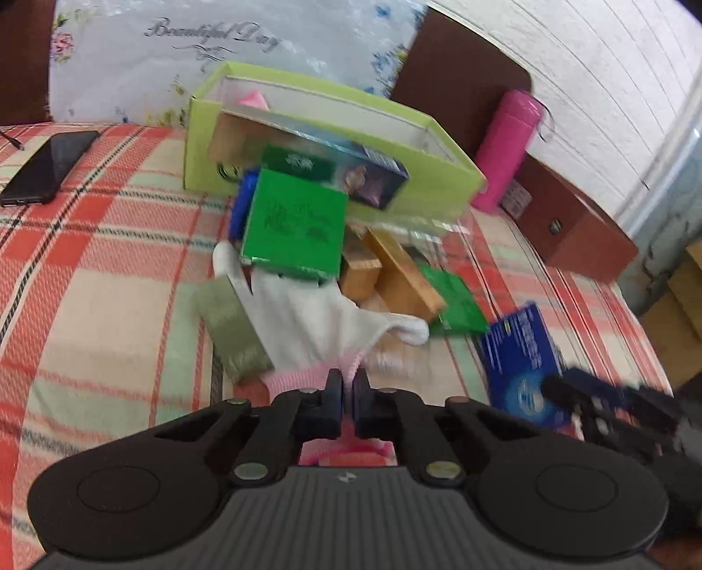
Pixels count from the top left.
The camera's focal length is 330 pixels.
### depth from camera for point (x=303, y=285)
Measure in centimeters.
19.1 cm

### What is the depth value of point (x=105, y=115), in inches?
11.7 in

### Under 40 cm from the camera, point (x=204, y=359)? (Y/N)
Y

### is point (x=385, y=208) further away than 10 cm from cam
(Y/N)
Y

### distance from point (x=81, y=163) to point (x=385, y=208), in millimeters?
305 mm

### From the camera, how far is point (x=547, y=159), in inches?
19.1 in

